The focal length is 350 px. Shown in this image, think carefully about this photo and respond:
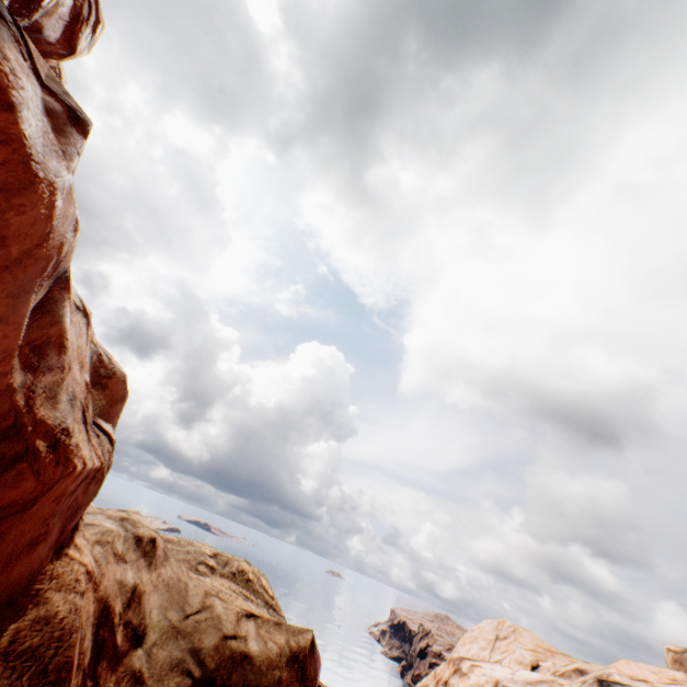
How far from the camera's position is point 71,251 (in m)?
4.71

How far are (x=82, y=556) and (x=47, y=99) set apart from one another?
268 inches

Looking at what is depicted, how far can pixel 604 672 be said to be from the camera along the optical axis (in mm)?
18386

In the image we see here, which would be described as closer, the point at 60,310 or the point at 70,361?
the point at 60,310

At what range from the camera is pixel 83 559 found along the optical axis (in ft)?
19.9

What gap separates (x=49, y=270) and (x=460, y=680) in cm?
3656

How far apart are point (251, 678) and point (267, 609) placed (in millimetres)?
4430

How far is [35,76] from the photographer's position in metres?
3.36

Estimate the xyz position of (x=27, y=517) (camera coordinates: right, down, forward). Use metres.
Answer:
(-3.95, 2.18, 4.41)

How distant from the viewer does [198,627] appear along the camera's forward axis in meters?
7.92

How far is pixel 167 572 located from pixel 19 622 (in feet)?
18.1

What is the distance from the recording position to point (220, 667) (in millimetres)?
7189

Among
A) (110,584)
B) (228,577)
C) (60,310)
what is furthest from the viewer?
(228,577)

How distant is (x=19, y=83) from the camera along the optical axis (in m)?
2.88

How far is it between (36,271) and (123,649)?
696cm

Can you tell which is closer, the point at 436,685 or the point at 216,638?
the point at 216,638

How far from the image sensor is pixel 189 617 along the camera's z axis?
8173 millimetres

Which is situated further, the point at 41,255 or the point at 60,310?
the point at 60,310

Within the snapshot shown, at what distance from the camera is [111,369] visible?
8808 millimetres

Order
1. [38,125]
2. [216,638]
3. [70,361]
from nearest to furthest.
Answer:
[38,125] < [70,361] < [216,638]

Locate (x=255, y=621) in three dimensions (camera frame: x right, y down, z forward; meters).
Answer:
(-2.17, 6.89, 8.76)

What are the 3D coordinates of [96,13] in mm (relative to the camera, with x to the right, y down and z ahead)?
(-3987, -5344, 5638)

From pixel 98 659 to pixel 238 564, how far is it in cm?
758
